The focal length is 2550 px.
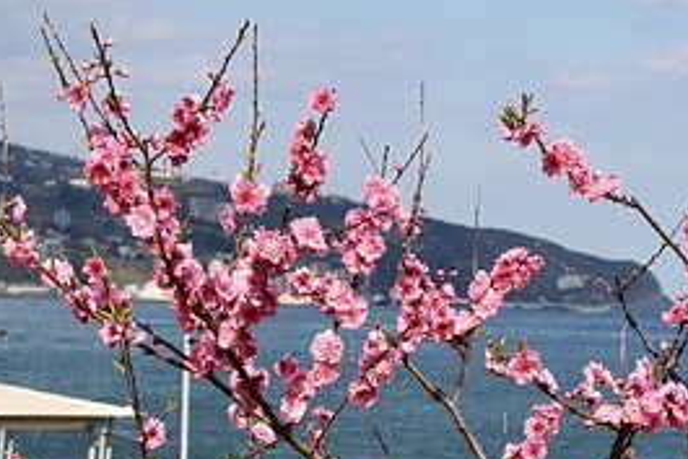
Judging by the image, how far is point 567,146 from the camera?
7481 millimetres

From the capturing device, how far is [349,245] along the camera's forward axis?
7.66m

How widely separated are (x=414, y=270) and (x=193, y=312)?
0.67 m

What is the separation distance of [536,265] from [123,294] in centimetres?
126

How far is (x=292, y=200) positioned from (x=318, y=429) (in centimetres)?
81

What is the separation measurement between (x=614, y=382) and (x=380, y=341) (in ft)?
2.40

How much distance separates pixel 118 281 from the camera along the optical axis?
819 centimetres

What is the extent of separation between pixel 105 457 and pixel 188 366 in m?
27.1

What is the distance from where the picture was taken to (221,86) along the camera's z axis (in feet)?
26.5

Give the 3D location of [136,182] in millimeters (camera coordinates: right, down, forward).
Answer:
(-638, -143, 7914)

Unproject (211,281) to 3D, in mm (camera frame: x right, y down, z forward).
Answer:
(-380, 150, 7375)

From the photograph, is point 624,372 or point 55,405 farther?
point 55,405

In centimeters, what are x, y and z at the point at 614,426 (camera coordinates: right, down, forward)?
(78, 57, 737)

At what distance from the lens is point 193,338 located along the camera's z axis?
26.0 feet

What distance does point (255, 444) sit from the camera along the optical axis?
8.60 m

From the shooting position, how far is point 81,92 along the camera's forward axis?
327 inches

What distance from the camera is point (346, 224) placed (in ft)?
25.8

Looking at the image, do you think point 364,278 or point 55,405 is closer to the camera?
point 364,278

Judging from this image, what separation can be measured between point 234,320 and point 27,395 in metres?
26.3

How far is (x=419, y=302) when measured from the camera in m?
7.54
